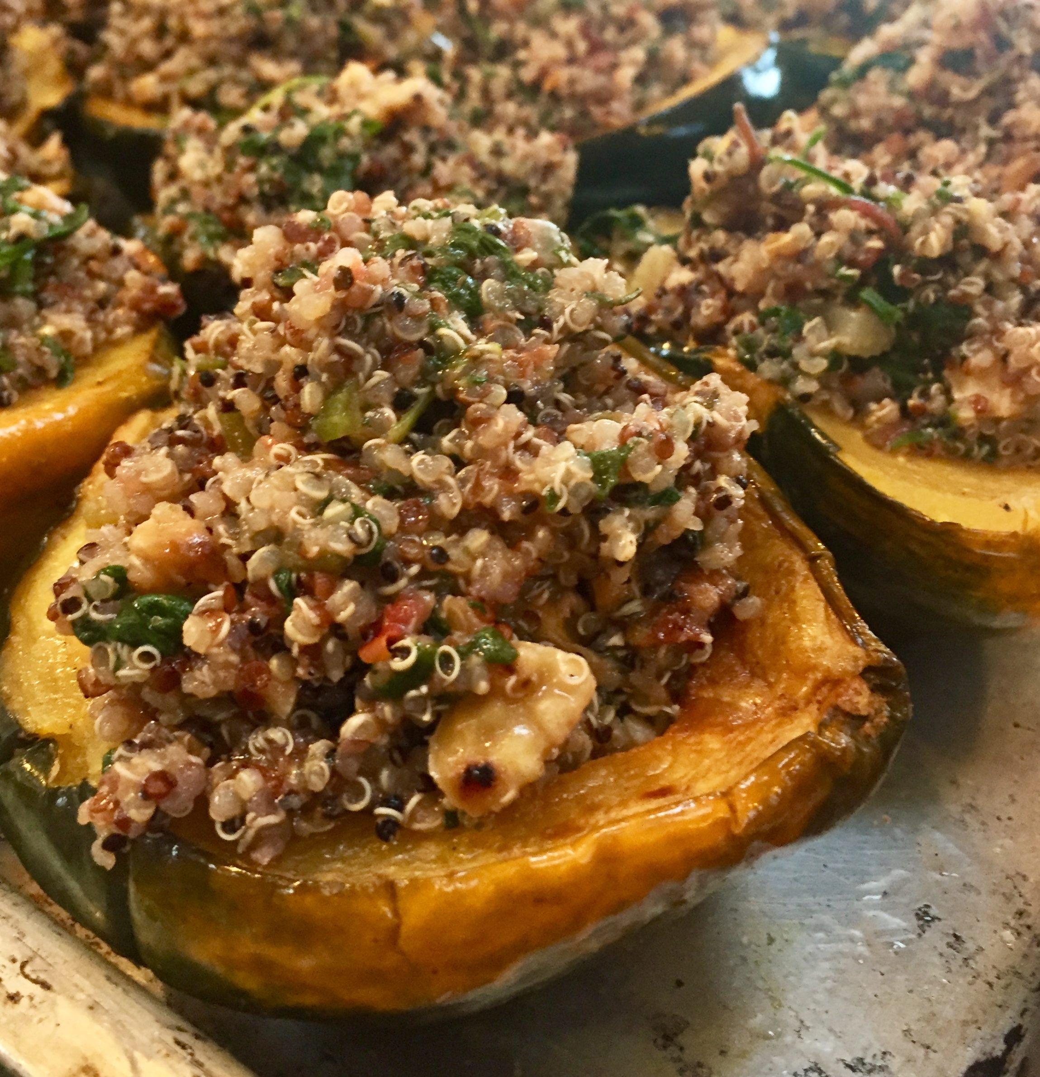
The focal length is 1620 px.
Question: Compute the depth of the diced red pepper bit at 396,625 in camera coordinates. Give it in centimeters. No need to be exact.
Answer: 19 cm from the camera.

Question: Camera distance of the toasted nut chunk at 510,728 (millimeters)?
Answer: 184 mm.

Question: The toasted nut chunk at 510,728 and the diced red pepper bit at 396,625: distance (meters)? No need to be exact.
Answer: Around 0.02 m, point to point.

